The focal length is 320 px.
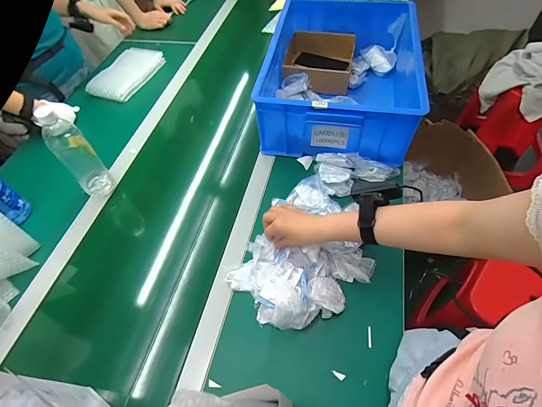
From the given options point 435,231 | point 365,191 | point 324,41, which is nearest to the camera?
point 435,231

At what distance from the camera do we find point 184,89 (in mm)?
1546

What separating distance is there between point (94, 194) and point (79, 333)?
0.397 m

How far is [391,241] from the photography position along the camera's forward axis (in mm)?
450

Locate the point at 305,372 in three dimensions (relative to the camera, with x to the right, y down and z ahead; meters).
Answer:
(0.054, 0.265, 0.497)

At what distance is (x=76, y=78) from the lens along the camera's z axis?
3.121 ft

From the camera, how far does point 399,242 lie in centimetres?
44.4

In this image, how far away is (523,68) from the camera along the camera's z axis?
3.629 feet

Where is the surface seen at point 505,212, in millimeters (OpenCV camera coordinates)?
(239, 9, 324)

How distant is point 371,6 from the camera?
0.828 metres

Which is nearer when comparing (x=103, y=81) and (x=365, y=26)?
(x=365, y=26)

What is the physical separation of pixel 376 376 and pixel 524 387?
33.0 cm

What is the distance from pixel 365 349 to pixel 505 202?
31.5cm

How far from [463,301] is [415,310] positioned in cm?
33.3

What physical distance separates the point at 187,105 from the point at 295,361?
1.385 metres

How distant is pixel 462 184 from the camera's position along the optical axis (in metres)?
1.384

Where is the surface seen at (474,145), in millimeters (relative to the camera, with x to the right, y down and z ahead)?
(830, -237, 1293)

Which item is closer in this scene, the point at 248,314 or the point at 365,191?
the point at 365,191

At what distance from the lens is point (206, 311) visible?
571mm

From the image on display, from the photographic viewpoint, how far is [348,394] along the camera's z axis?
0.477 metres

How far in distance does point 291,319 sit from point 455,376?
0.232 m

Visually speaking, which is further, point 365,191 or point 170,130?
point 170,130

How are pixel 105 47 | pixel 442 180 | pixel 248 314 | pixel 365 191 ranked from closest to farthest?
pixel 365 191 < pixel 248 314 < pixel 105 47 < pixel 442 180
